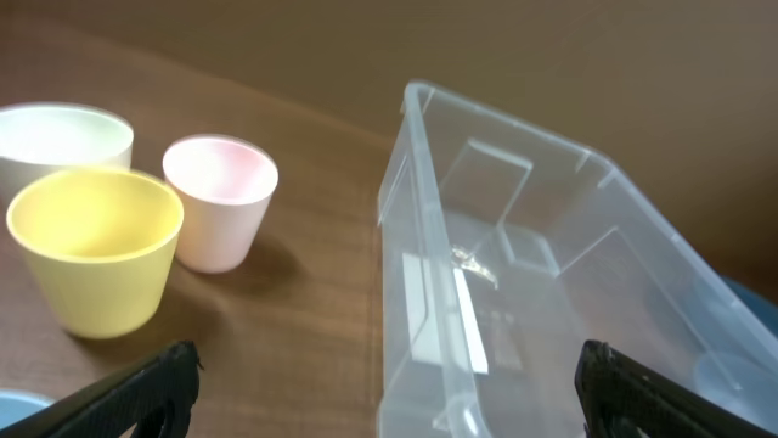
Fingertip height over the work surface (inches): 7.0
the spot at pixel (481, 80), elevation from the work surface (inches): 5.2
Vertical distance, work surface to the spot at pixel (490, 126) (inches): 4.6
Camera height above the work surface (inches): 10.1
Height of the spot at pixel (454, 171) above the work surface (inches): 2.1
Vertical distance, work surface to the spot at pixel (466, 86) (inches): 4.5
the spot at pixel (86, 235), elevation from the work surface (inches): 1.7
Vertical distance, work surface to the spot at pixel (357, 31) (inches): 5.1
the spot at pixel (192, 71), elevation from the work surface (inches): 0.0
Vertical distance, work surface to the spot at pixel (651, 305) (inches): 2.8
